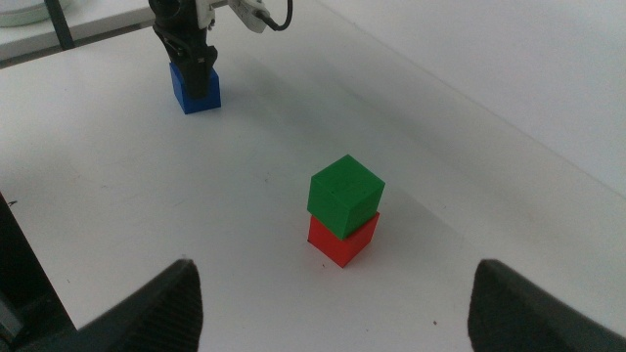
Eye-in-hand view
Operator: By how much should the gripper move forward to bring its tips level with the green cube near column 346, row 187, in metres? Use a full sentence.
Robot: To be level with the green cube near column 346, row 187, the gripper must still advance 0.269 metres.
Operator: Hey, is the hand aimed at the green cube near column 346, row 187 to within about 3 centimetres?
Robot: Nope
